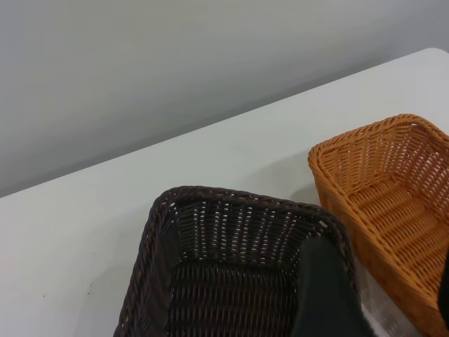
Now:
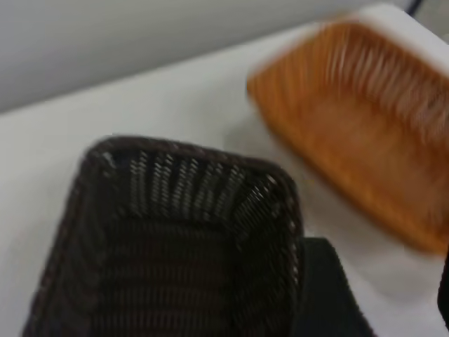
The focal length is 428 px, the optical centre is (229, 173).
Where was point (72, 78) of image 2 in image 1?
[140, 136]
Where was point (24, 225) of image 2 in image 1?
[101, 269]
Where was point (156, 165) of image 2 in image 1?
[216, 213]
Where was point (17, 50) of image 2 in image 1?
[94, 115]
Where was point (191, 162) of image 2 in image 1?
[247, 210]
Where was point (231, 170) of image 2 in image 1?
[285, 216]
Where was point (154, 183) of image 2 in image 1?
[214, 229]
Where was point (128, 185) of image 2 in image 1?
[191, 232]
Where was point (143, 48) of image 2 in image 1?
[201, 106]
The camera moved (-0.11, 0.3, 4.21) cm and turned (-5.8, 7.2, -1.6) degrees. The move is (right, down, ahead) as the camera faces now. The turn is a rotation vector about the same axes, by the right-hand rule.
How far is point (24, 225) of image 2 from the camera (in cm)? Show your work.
Match in image 1: (101, 269)
Lens distortion: small
With the camera's turn undone = (101, 269) rotated by (5.8, -7.2, 1.6) degrees = (40, 223)
Parallax in x = 40 - 24 = 16 px
Pixels from centre = 40 - 229 = -189 px
Depth = (focal length * move right - pixels from centre * move ahead) / parallax = (428 * (-0.11) - (-189) * 4.21) / 16 = (-47.08 - (-795.69)) / 16 = 748.61 / 16 = 46.8 cm
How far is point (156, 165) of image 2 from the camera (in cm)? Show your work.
Match in image 1: (216, 213)
Lens distortion: small
With the camera's turn undone = (216, 213) rotated by (5.8, -7.2, 1.6) degrees = (161, 169)
Parallax in x = 161 - 156 = 5 px, too small to triangulate
Depth ≈ 45.0 cm
